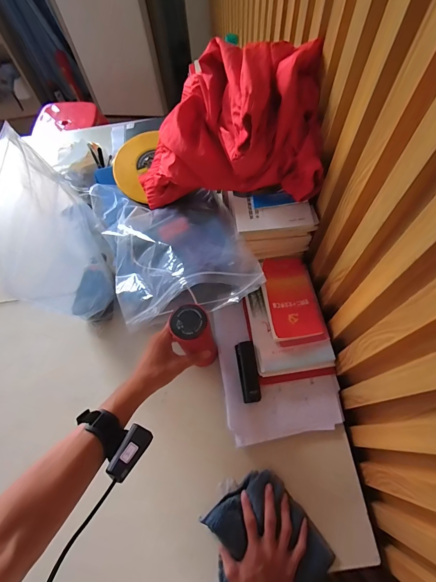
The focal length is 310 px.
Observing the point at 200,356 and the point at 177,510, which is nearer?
the point at 200,356

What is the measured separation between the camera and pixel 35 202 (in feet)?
1.531

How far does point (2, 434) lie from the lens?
64.7 centimetres

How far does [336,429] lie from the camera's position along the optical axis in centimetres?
60.9

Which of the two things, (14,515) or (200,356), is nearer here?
(14,515)

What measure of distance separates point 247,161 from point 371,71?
22.9cm

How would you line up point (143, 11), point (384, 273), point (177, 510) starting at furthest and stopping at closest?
point (143, 11), point (177, 510), point (384, 273)

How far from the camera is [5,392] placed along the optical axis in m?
0.689

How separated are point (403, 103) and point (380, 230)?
0.462 feet

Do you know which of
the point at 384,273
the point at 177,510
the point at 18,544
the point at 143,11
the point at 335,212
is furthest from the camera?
the point at 143,11

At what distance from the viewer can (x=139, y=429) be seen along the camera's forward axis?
452 millimetres

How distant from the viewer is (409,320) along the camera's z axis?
0.370 meters

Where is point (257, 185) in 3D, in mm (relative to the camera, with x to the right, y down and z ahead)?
(77, -206, 610)

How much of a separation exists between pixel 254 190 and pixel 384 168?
0.280m

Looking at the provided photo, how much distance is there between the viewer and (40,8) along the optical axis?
1913mm

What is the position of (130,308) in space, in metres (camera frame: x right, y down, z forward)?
(-0.153, 0.030, 0.541)

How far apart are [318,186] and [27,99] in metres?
2.593

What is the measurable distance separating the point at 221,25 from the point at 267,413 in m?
1.920

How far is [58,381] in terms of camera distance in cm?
68.5

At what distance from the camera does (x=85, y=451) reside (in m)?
0.402

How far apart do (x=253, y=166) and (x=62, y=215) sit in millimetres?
364

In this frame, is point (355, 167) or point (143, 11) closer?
point (355, 167)

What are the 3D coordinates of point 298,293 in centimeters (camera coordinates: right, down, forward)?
(16.7, 0.4, 64.6)
